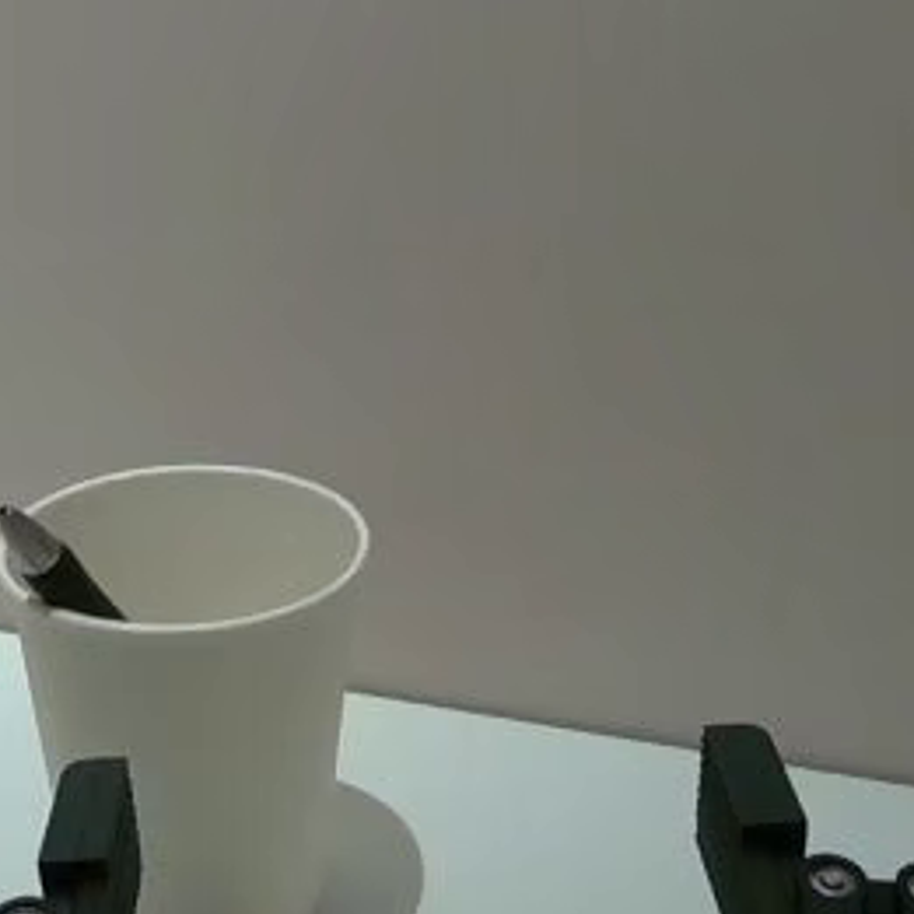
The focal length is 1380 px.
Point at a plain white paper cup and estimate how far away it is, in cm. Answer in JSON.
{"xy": [232, 565], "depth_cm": 37.7}
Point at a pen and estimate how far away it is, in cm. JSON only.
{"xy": [47, 558], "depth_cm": 31.2}
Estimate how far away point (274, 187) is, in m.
0.43
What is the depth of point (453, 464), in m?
0.45
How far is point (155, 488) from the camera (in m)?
0.37
